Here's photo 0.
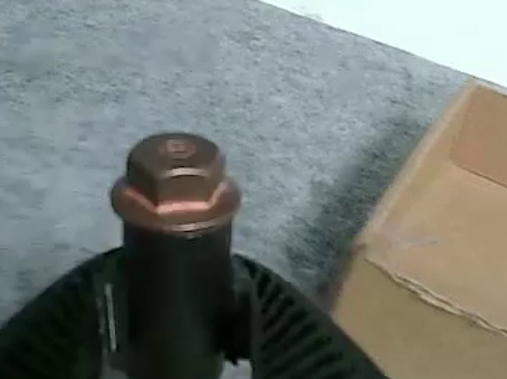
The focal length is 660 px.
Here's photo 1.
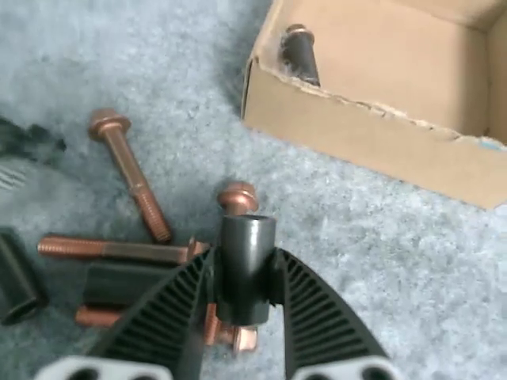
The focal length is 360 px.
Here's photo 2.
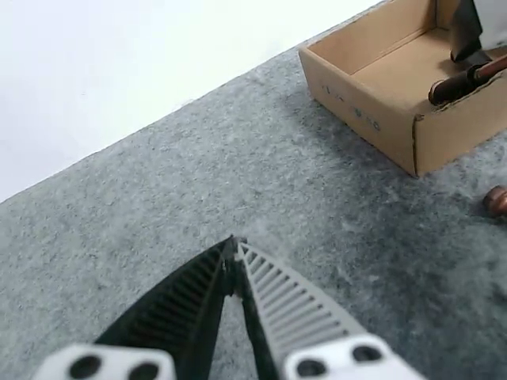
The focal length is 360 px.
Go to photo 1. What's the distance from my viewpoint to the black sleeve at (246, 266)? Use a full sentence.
From where the picture was taken, the black sleeve at (246, 266) is about 116 mm away.
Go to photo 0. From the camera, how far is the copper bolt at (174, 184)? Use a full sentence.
The copper bolt at (174, 184) lies at roughly 107 mm from the camera.
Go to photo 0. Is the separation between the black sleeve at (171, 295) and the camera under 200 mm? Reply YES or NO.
YES
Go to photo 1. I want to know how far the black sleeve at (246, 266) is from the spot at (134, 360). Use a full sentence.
Between the black sleeve at (246, 266) and the spot at (134, 360), the distance is 47 mm.
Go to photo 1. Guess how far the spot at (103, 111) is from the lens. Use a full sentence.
Measured from the camera, the spot at (103, 111) is 188 mm away.
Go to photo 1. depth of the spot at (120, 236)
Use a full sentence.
Relative to the camera, the spot at (120, 236) sits at a depth of 170 mm.
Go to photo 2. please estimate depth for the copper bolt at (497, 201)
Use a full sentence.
The image puts the copper bolt at (497, 201) at a depth of 195 mm.
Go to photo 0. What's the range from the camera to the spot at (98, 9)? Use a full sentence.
The distance between the camera and the spot at (98, 9) comes out to 446 mm.
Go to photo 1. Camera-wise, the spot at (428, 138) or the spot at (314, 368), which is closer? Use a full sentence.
Of the two, the spot at (428, 138) and the spot at (314, 368), the one nearest the camera is the spot at (314, 368).
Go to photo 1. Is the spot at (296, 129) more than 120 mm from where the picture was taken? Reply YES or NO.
YES
